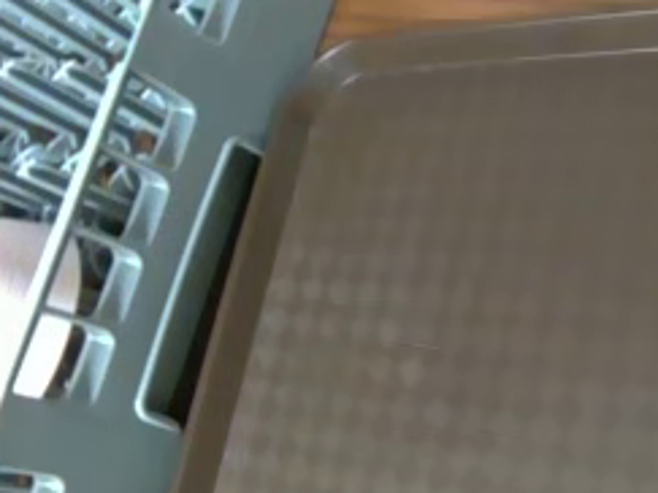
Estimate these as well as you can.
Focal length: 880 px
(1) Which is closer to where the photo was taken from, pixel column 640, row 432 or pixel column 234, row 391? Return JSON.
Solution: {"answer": "pixel column 640, row 432"}
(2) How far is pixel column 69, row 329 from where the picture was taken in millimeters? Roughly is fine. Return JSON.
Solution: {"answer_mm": 431}
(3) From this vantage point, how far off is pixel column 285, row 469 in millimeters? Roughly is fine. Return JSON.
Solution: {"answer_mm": 421}
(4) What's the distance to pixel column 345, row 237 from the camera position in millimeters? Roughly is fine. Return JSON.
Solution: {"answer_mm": 446}
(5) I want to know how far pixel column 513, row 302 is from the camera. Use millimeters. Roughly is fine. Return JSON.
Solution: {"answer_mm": 374}
